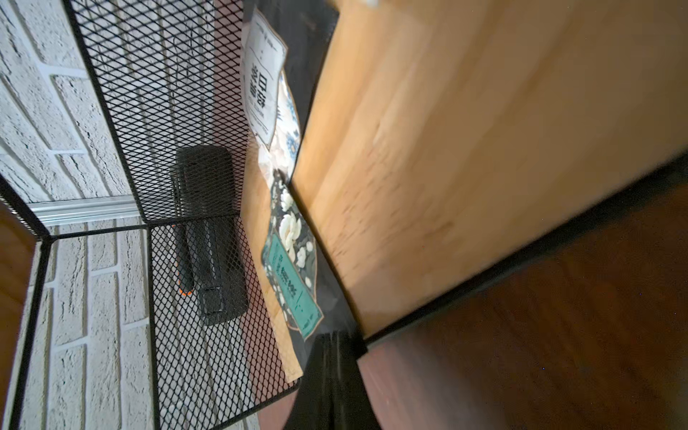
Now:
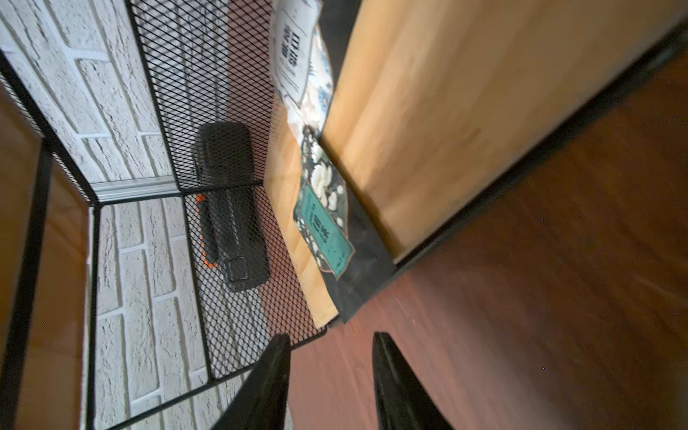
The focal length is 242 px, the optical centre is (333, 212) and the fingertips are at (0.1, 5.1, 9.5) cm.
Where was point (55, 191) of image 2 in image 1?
out of view
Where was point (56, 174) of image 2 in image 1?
out of view
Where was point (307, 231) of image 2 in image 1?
[275, 280]
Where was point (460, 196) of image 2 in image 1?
[431, 292]
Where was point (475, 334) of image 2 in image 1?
out of view
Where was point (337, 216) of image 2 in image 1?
[305, 275]
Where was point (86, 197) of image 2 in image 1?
[32, 232]
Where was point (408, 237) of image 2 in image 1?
[377, 317]
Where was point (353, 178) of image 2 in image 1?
[321, 237]
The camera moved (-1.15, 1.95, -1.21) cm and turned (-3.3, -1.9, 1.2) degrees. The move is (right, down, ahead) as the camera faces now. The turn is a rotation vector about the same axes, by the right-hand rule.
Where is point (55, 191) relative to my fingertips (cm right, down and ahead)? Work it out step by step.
Match in image 1: out of view, so can't triangulate
Depth ≈ 14.6 cm
Right of the camera = (x - centre x) · depth / focal length = (55 - 333) · 14.6 / 242 = -16.8 cm
Down from the camera = (y - centre y) · depth / focal length = (191 - 212) · 14.6 / 242 = -1.3 cm
From the fingertips = (right, down, depth) - fingertips = (-16.8, -1.3, 14.6) - (0.1, 5.1, 9.5) = (-16.9, -6.4, 5.1) cm
Between the fingers? no
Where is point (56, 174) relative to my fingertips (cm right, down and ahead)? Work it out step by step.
Match in image 1: out of view, so can't triangulate
Depth ≈ 14.9 cm
Right of the camera ≈ -17.2 cm
Down from the camera ≈ -2.1 cm
From the fingertips = (right, down, depth) - fingertips = (-17.2, -2.1, 14.9) - (0.1, 5.1, 9.5) = (-17.3, -7.2, 5.4) cm
Between the fingers? no
